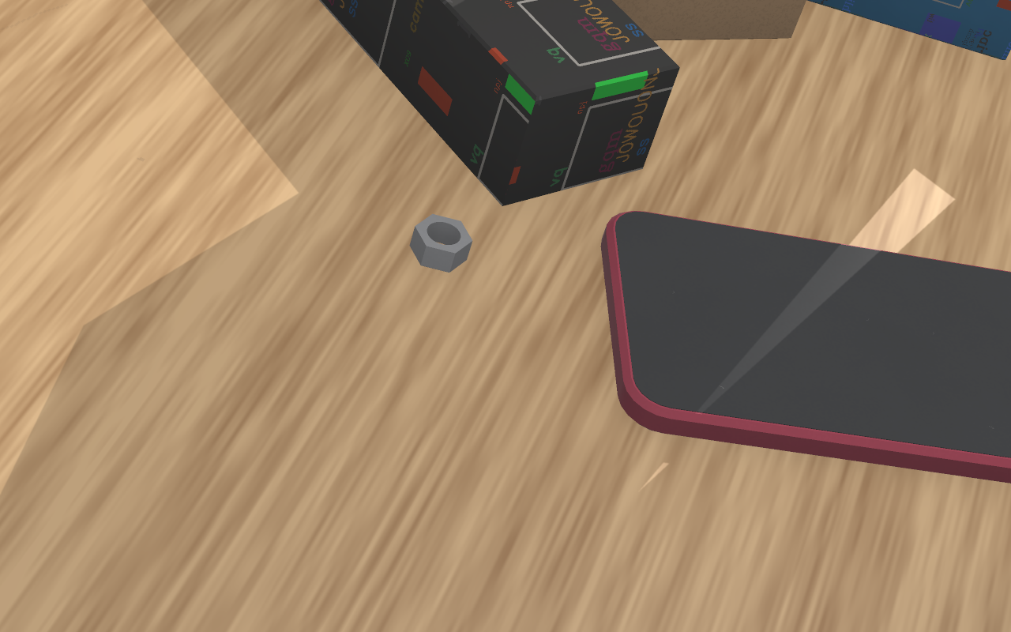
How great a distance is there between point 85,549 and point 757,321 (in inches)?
7.15

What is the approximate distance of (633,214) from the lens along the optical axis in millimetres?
543

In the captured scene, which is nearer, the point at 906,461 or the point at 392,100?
the point at 906,461

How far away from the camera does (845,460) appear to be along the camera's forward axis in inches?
19.93

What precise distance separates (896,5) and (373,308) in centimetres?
23.3

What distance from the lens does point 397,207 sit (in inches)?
21.06

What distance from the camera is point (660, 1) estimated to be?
60.9cm

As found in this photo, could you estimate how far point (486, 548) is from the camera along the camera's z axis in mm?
457

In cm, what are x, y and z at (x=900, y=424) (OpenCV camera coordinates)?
(9.6, 2.6, 50.8)

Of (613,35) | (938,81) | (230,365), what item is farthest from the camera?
(938,81)

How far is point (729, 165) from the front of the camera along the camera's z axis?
22.96 inches

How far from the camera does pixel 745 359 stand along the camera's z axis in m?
0.511

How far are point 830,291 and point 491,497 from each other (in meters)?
0.121

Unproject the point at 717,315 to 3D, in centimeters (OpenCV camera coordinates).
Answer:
(5.3, 0.0, 52.1)

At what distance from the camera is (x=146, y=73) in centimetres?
55.0

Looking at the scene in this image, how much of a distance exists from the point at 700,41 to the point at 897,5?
7.1 centimetres

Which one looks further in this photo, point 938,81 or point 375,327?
point 938,81
